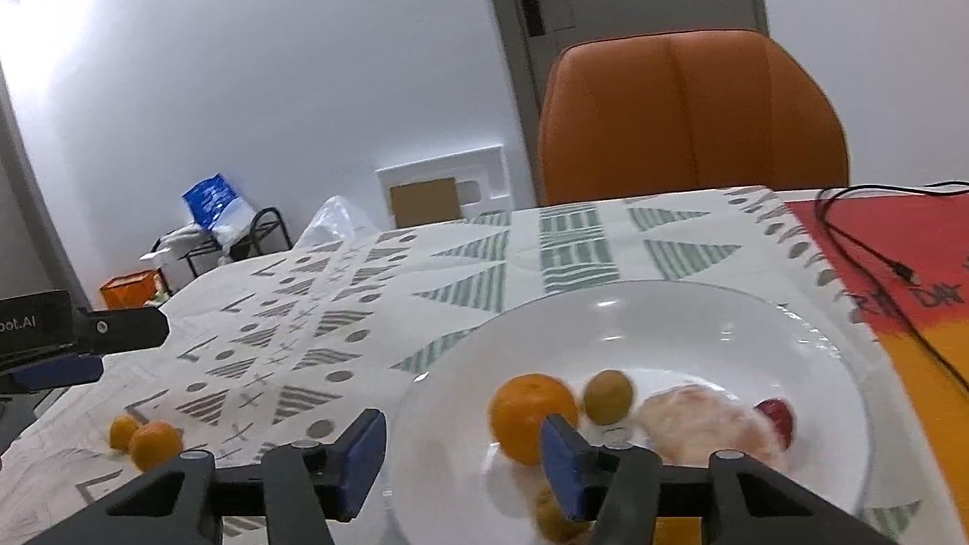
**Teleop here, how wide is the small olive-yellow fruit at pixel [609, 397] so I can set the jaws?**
2.7 cm.

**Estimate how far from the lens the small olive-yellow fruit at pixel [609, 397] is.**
22.8 cm.

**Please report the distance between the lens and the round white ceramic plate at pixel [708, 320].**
24.6 cm.

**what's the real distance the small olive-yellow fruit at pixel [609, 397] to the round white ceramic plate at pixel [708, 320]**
7.1 cm.

